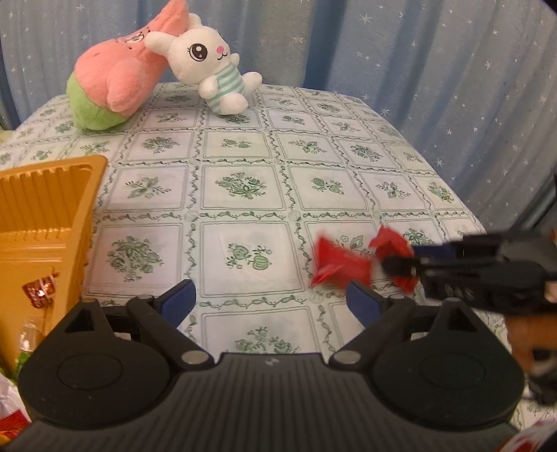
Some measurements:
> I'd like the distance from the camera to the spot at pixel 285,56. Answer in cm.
About 50.7 centimeters.
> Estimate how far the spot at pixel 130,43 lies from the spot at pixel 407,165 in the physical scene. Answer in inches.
Straight line: 18.8 inches.
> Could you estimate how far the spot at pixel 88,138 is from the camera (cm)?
Close to 30.3 centimeters.
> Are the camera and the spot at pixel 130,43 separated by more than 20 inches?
Nope
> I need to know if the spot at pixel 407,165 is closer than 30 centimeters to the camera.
Nope
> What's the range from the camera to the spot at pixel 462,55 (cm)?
The depth is 46.5 centimeters.
